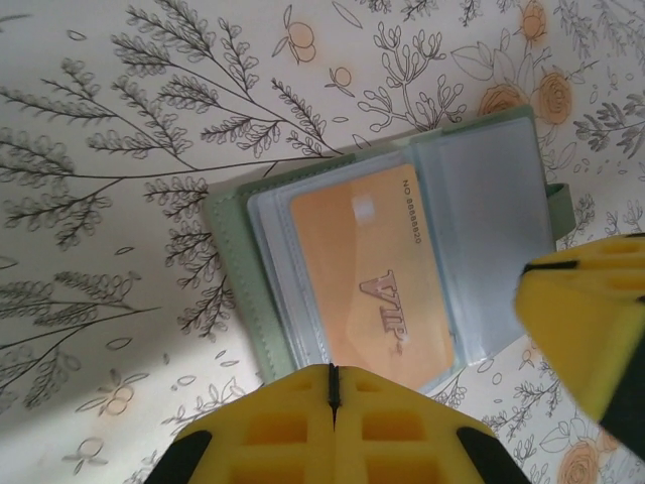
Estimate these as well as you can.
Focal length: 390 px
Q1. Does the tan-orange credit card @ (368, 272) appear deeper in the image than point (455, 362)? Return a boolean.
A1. False

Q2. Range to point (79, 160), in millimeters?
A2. 108 mm

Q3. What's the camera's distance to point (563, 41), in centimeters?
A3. 20.3 cm

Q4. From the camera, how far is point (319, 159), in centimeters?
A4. 14.2 cm

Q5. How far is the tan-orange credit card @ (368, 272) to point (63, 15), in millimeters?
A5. 118 mm

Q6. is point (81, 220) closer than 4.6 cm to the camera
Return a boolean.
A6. False

